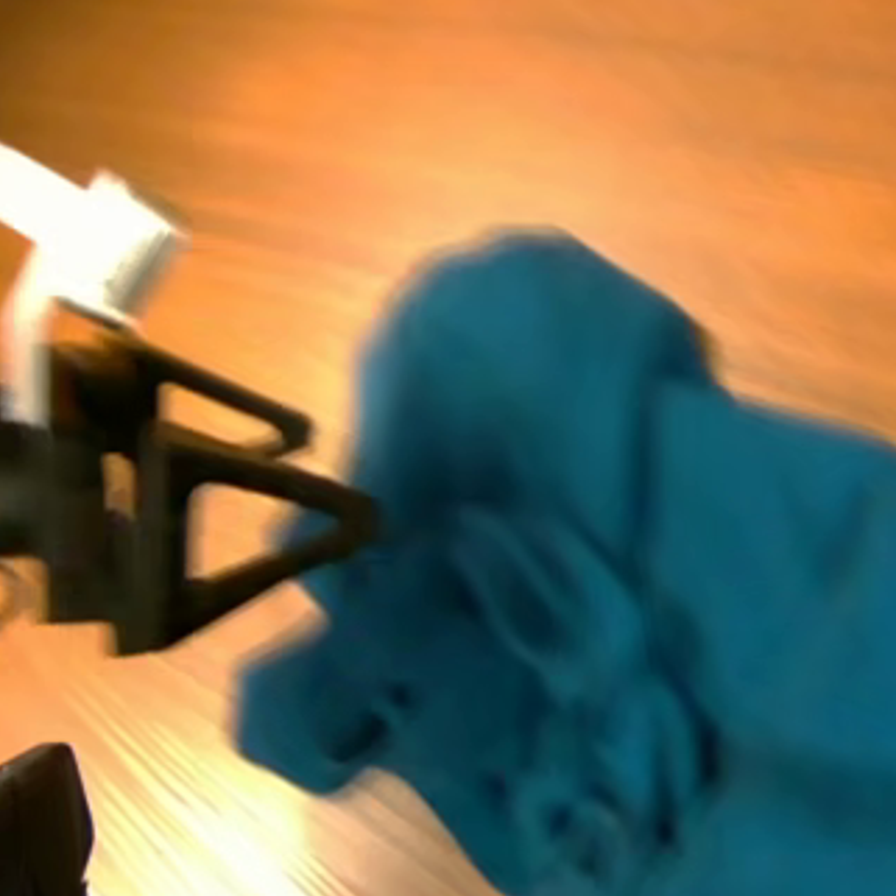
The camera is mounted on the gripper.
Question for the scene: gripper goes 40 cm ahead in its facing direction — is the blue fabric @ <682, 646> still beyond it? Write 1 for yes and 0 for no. 0
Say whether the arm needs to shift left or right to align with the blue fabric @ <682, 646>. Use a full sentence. To grasp the blue fabric @ <682, 646>, the jaws have to slide right.
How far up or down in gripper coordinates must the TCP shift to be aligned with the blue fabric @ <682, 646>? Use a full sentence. The TCP, moving up or down in the end effector's frame to center on the blue fabric @ <682, 646>, needs to go 13.0 cm down.
